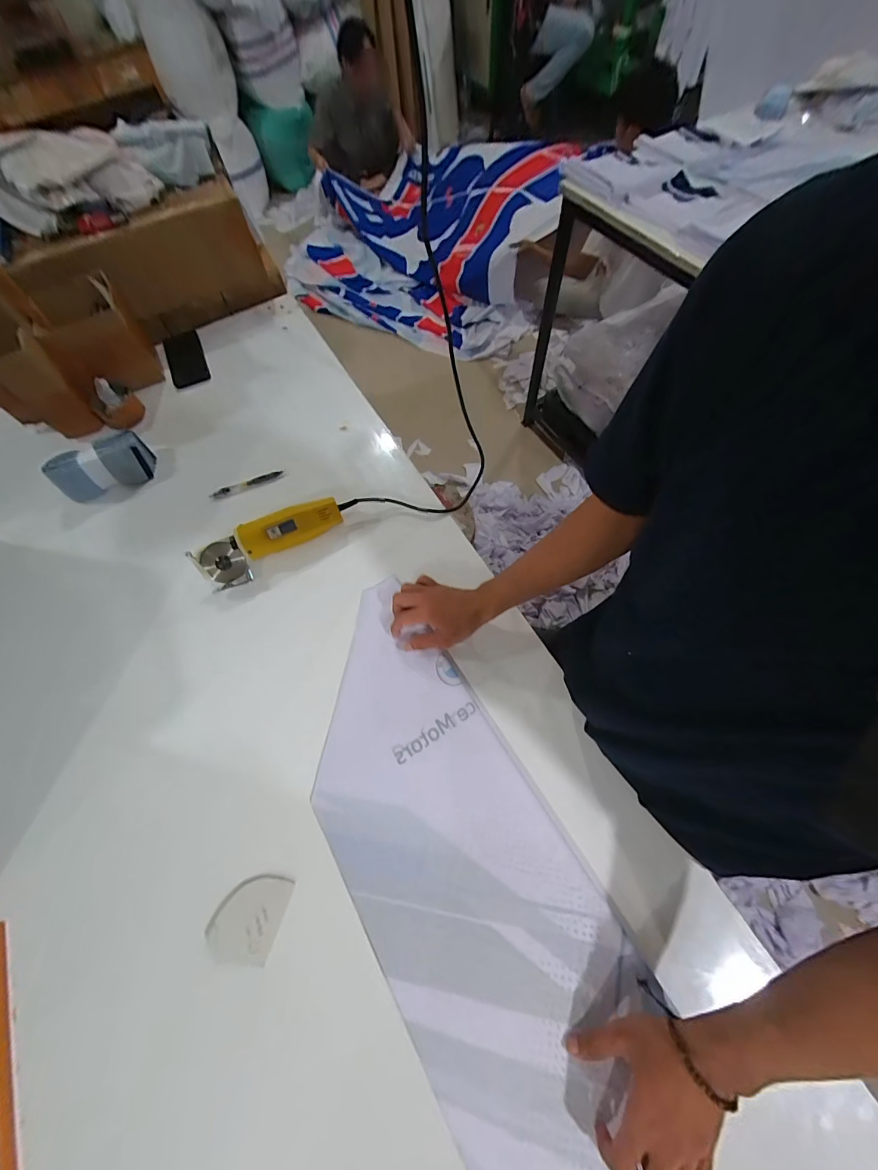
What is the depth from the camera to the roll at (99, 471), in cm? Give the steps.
Edge pixels: (53, 484), (152, 451)
Real size across the line of sight ≈ 19.6 cm
Size in the image = √((152 − 53)² + (484 − 451)²) = 104 px
Focal length ≈ 400 px
Distance from the camera = focal length × real size / size in the image = 400 × 19.6 / 104 = 75.4 cm
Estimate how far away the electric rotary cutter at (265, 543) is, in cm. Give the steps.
Edge pixels: (203, 576), (336, 501)
Real size across the line of sight ≈ 25.8 cm
Size in the image = √((336 − 203)² + (576 − 501)²) = 153 px
Distance from the camera = focal length × real size / size in the image = 400 × 25.8 / 153 = 67.5 cm
